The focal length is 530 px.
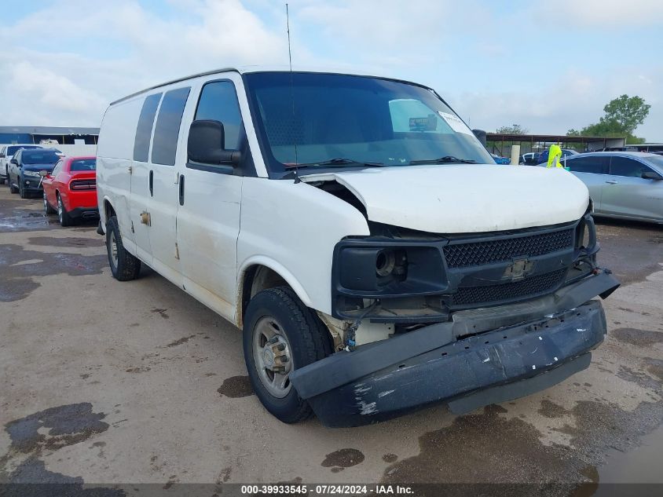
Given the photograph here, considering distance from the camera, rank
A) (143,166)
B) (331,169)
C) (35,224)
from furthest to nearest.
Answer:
(35,224) > (143,166) > (331,169)

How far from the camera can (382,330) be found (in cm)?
278

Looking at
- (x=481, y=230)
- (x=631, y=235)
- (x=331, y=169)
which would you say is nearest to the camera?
(x=481, y=230)

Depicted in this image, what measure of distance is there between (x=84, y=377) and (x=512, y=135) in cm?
3538

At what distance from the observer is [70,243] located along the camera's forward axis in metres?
10.0

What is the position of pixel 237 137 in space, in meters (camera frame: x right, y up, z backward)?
(-0.63, 0.75, -3.60)

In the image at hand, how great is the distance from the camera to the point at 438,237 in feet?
8.74

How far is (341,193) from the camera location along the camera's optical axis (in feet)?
9.89

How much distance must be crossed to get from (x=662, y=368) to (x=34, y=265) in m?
8.03

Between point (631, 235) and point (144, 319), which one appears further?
point (631, 235)

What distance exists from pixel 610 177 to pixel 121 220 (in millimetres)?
10085

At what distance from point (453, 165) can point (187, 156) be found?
208 cm

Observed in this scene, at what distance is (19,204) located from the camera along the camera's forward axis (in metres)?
17.5

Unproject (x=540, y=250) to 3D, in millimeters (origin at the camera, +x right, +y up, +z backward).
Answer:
(1174, -9, -3001)

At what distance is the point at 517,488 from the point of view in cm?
274

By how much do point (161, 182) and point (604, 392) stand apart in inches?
155

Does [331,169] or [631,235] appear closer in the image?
[331,169]

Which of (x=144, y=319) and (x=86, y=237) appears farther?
(x=86, y=237)

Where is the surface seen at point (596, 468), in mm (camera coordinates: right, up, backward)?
(1449, -1202, -2925)

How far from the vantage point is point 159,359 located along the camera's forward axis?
175 inches

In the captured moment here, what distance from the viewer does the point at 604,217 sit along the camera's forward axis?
1223cm

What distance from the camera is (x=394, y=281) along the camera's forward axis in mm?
2709

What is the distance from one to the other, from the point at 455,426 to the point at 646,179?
979 cm
